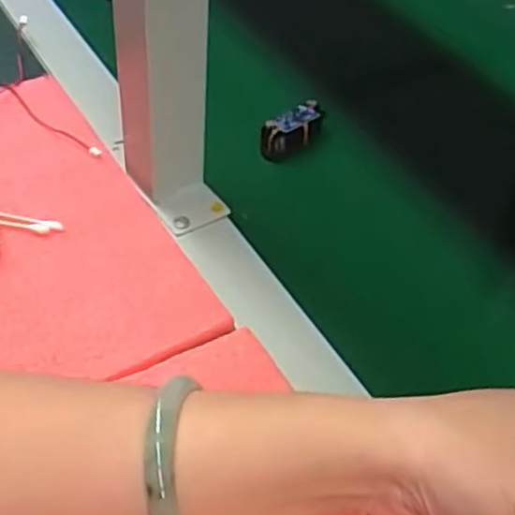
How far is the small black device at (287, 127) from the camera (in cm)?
50.2
